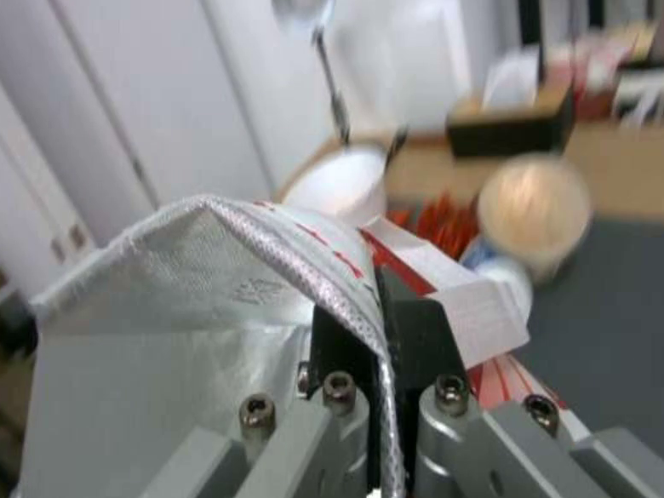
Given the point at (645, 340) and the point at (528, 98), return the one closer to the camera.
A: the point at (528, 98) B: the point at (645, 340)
B
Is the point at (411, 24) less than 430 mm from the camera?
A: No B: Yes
A
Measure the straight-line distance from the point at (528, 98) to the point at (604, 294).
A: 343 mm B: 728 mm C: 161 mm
A
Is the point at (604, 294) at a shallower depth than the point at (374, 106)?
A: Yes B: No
A
